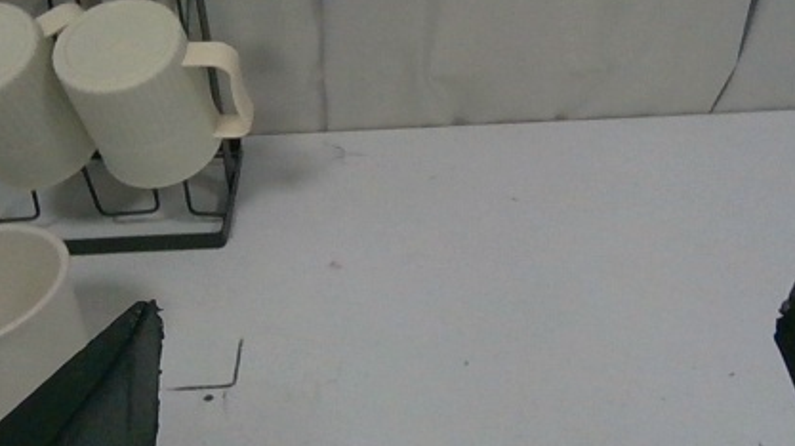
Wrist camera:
Q1. Estimate the distance between the camera and the cup at pixel [130, 69]. Reply in plain English.
A1. It's about 41.7cm away.

Q2. width of the cup at pixel [130, 69]? Reply in plain English.
A2. Something like 9.3cm.

